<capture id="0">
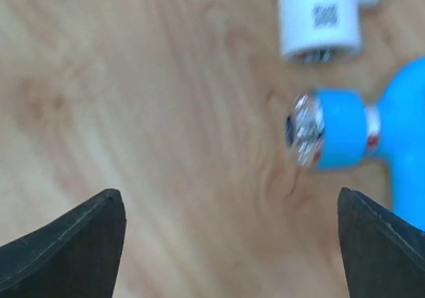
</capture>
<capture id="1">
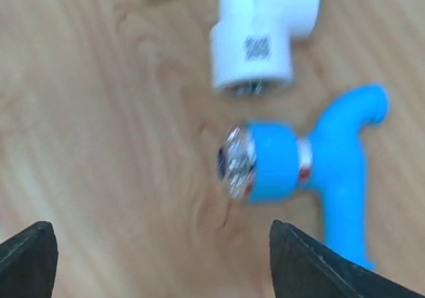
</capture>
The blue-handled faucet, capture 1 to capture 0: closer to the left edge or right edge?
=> right edge
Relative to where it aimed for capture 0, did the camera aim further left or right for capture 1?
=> right
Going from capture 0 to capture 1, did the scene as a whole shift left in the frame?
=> yes
